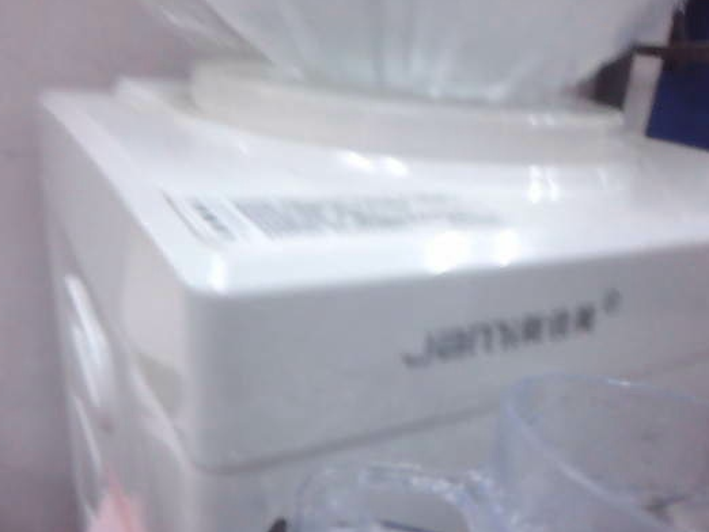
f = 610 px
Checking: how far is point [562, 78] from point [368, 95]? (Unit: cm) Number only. 7.3
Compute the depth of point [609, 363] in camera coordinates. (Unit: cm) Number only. 17.2
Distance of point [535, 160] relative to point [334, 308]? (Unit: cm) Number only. 12.5
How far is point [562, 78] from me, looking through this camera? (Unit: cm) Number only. 22.9
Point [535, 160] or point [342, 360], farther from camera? point [535, 160]
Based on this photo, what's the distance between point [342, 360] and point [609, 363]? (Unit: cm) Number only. 8.6
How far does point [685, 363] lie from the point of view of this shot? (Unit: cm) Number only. 19.2
